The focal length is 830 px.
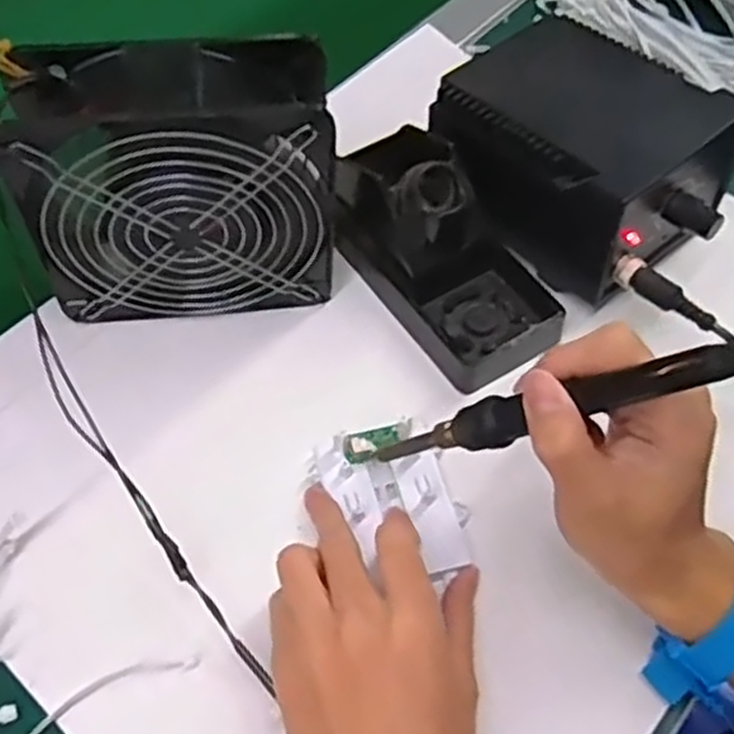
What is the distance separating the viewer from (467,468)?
16.40 inches

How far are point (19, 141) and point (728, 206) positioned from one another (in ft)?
1.374

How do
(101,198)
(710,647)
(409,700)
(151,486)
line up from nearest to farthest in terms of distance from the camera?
(409,700), (710,647), (101,198), (151,486)

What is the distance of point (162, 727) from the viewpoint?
0.360 meters

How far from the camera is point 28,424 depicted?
16.92 inches

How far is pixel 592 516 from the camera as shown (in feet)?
1.066

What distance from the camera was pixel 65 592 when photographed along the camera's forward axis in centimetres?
38.8

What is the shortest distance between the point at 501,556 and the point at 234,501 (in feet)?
0.453

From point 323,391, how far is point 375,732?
201mm

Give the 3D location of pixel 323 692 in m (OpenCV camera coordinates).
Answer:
(-0.017, 0.125, 0.319)

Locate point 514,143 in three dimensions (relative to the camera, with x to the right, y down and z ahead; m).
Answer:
(0.080, -0.121, 0.450)

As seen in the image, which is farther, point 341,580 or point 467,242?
point 467,242

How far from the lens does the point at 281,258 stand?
17.34 inches

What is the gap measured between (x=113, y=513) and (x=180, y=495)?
37mm

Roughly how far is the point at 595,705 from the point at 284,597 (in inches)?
5.93

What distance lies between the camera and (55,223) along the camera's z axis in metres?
0.393

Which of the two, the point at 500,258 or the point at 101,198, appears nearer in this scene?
the point at 101,198

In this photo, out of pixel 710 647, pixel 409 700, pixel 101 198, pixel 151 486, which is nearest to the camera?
pixel 409 700

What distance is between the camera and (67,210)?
385mm

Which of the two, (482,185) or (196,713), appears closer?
(196,713)

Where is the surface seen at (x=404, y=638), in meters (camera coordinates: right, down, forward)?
(0.014, 0.105, 0.324)

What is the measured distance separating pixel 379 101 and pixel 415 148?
0.533 feet

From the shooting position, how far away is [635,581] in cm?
34.5
